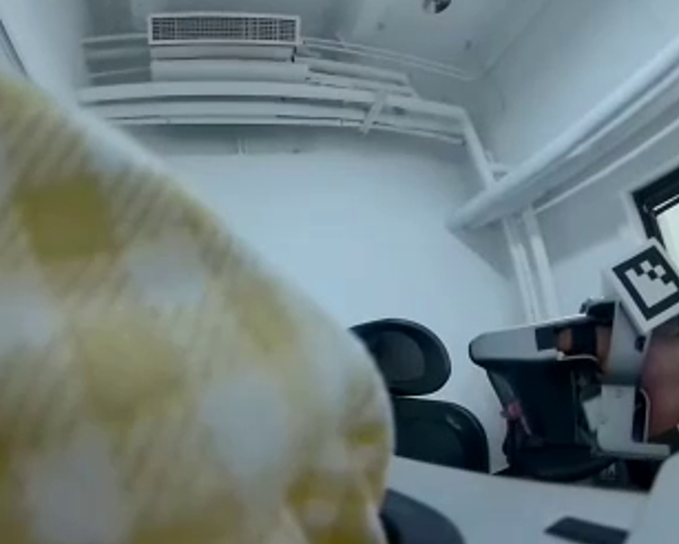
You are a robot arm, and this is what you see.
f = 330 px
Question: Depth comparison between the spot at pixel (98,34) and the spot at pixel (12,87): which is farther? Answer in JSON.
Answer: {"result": "spot at pixel (98,34)"}

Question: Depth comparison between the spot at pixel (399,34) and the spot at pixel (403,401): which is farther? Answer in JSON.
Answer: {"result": "spot at pixel (399,34)"}

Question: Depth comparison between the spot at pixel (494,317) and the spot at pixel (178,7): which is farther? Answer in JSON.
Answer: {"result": "spot at pixel (494,317)"}

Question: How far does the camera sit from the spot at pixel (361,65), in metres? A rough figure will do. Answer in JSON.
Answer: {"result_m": 2.4}

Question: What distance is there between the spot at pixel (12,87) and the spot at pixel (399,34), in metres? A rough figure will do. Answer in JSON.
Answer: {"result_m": 3.2}

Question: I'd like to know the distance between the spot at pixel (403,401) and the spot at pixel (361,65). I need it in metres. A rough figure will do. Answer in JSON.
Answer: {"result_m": 2.5}

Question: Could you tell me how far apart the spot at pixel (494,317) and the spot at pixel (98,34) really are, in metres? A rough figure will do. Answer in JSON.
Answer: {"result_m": 3.8}

